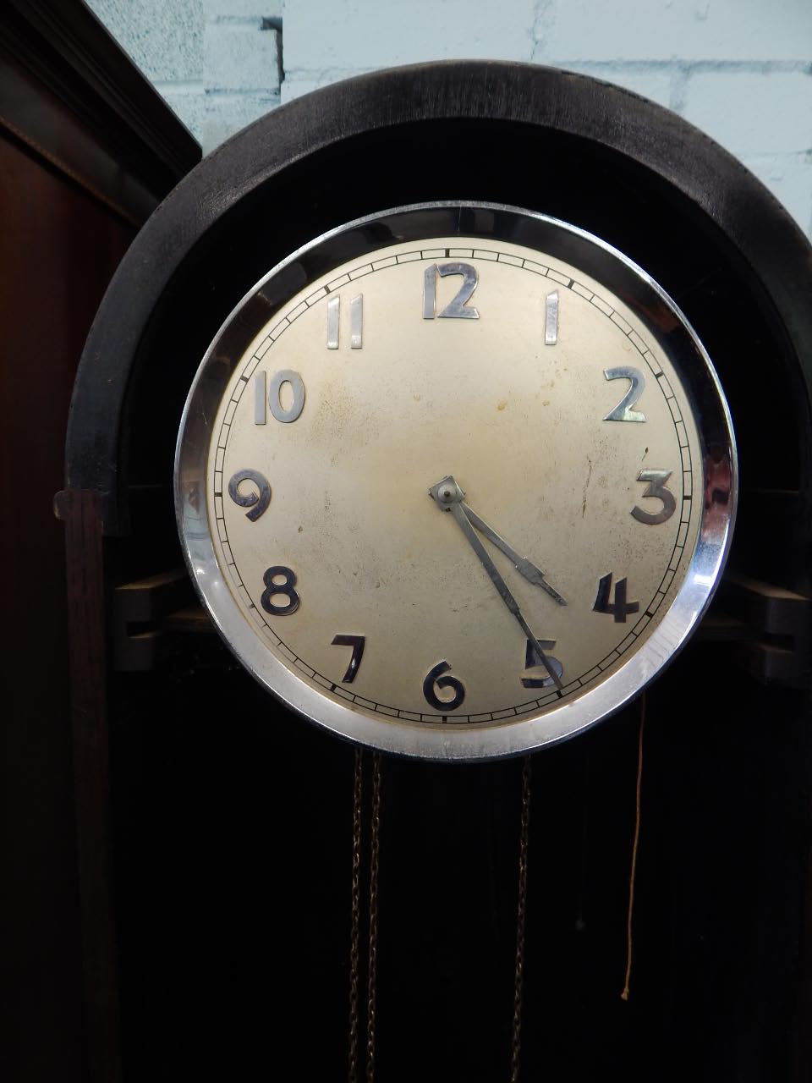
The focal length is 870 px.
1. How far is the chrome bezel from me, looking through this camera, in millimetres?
roughly 420 mm
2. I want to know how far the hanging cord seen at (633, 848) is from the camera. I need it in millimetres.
roughly 537 mm
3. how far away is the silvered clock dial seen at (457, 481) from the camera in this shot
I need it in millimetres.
roughly 428 mm
